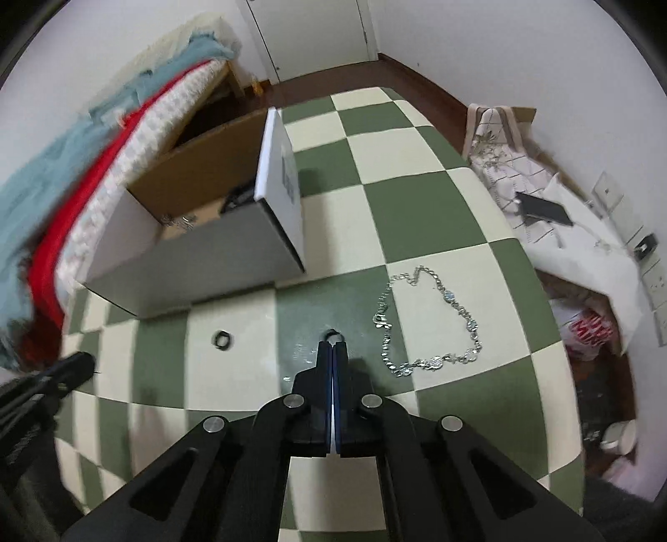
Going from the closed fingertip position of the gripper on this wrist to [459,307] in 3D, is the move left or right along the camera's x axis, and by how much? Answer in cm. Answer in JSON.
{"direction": "right", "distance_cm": 7.4}

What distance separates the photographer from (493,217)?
161 mm

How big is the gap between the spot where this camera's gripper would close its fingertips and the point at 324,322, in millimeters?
28

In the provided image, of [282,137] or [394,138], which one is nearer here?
[282,137]

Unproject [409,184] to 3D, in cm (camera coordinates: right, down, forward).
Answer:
(6.3, -7.9, 19.0)

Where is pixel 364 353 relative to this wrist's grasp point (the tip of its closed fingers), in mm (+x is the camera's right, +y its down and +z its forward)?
(17, 3, 10)

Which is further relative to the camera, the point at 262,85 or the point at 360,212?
the point at 262,85

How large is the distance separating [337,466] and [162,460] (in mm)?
98

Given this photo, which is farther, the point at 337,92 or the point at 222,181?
the point at 337,92

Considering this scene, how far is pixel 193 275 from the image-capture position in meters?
0.15

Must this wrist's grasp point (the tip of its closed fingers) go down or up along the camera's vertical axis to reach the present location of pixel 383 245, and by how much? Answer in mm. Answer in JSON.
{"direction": "up", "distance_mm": 62}

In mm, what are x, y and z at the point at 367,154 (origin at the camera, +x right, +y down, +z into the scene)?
(33, -121, 219)

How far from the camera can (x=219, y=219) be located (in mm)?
116

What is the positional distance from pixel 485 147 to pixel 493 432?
2.087 ft

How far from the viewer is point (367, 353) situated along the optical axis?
13.9 cm

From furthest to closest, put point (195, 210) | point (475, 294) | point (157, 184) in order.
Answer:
point (195, 210) → point (157, 184) → point (475, 294)

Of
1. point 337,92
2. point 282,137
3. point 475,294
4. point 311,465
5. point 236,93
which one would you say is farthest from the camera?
point 236,93

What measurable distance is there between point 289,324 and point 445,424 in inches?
4.46

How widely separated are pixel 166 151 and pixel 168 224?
27.36 inches

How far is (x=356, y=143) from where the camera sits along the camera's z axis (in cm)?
23.1

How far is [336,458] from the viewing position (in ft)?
0.38

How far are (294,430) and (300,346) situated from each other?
8.1 centimetres

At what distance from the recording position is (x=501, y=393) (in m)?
0.11

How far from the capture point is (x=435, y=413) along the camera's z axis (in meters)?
0.12

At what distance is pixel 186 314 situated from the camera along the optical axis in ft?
0.59

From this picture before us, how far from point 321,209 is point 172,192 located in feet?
0.52

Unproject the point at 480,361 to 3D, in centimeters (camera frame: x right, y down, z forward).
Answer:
(8.3, 4.3, 12.2)
